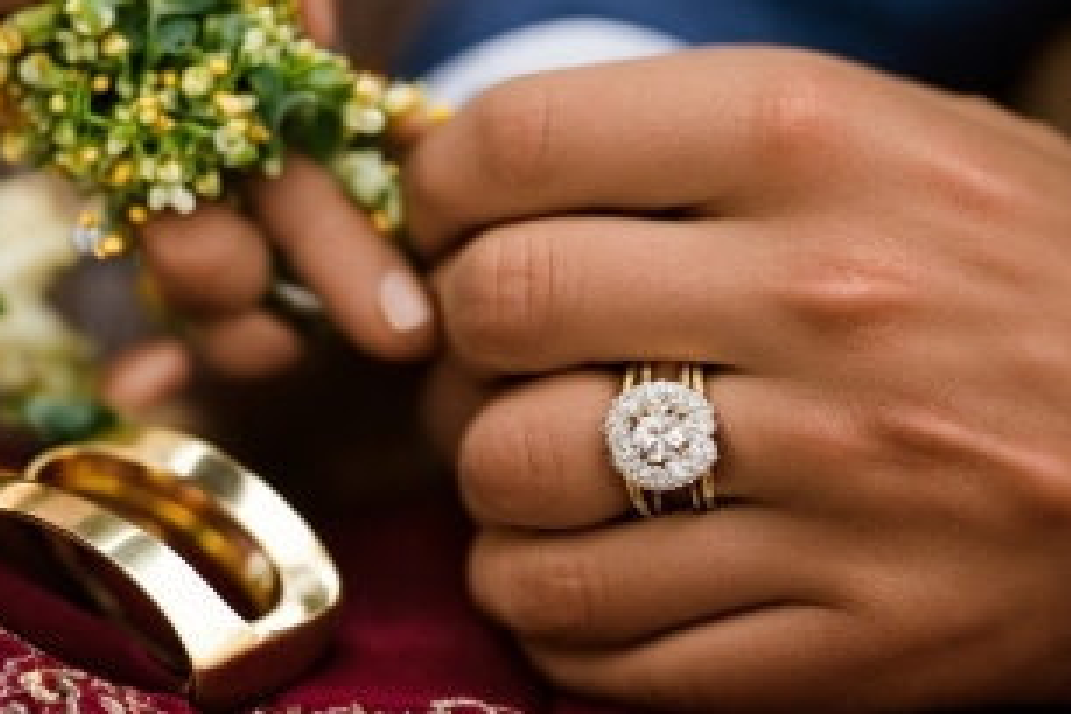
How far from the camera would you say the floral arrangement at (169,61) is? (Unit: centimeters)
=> ~38.6 cm
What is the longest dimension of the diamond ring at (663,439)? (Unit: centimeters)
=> ~2.1 cm
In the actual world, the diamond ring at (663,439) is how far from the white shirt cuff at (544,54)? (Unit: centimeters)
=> ~12.6 cm
